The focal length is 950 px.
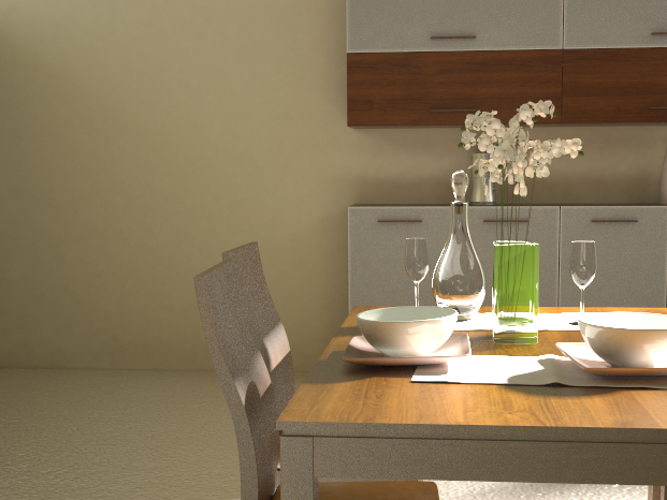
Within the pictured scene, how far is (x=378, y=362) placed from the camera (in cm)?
205

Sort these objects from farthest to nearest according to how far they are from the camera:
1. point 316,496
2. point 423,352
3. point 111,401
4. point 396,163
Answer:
point 396,163 > point 111,401 > point 423,352 > point 316,496

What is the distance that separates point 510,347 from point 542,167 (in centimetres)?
45

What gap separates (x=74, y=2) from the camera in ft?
18.8

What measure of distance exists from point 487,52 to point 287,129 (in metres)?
1.26

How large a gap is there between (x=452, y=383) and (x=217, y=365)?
481 millimetres

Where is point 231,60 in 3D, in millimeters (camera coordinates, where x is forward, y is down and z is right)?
(5638, -1110, -597)

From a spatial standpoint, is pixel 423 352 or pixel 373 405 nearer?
pixel 373 405

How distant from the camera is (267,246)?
571 centimetres

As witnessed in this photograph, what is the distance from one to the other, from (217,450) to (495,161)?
2373 millimetres

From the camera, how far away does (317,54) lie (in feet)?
18.3

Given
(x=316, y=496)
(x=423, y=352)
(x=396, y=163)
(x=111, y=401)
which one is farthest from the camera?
(x=396, y=163)

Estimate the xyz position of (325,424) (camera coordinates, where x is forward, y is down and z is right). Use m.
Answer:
(1.66, 0.30, -0.01)

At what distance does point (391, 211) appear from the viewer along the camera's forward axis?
207 inches

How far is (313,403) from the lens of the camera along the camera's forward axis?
1783 mm

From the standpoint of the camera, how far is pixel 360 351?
2.21 meters

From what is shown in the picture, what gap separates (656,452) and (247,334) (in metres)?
0.99

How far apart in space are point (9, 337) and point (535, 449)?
494 cm

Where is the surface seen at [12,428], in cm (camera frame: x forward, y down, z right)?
(458, 86, -154)

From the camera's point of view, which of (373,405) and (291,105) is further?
(291,105)

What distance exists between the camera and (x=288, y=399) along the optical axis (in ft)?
8.95

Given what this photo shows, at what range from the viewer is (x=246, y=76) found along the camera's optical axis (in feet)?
18.5
